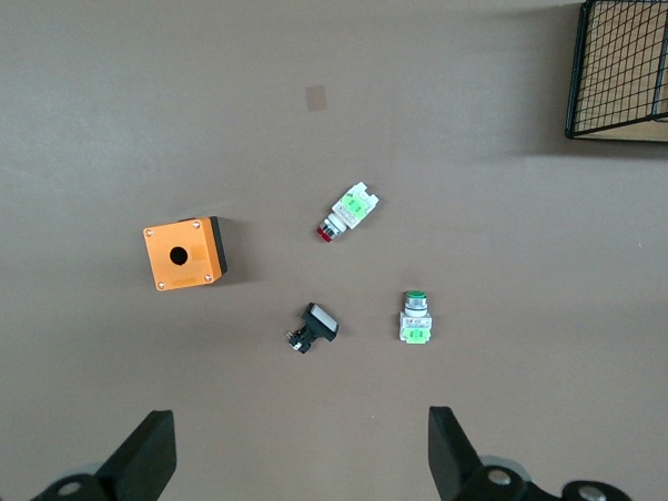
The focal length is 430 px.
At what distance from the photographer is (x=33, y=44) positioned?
52.7 centimetres

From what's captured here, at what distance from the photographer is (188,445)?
24.17 inches

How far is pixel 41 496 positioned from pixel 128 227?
1.681 ft

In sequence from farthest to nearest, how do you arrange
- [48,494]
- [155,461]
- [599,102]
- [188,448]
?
[188,448] > [599,102] > [155,461] > [48,494]

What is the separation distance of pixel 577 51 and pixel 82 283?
2.284 feet

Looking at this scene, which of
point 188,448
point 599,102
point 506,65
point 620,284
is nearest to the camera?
point 599,102

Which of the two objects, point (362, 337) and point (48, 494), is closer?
point (48, 494)

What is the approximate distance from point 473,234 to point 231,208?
31.4cm

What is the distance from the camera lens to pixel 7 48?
528 millimetres

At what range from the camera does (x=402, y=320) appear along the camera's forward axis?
1.822 feet

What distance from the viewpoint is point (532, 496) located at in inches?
3.97

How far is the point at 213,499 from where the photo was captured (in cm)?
62.8

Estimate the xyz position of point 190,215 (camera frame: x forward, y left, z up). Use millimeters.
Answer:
(559, 187, 46)

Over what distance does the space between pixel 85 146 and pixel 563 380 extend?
27.85 inches

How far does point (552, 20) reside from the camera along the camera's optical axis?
20.21 inches

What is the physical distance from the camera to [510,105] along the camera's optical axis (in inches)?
20.87

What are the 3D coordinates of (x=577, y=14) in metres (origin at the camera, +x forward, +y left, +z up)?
(0.512, -0.290, 0.281)

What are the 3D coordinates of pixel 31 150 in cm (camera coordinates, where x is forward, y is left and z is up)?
(54.8, 38.9, 12.9)

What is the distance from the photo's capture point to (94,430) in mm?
612

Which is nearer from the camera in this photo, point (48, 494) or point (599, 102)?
point (48, 494)

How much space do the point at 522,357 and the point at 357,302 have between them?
238 mm

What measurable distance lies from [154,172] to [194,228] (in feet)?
0.369

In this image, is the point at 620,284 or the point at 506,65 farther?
the point at 620,284
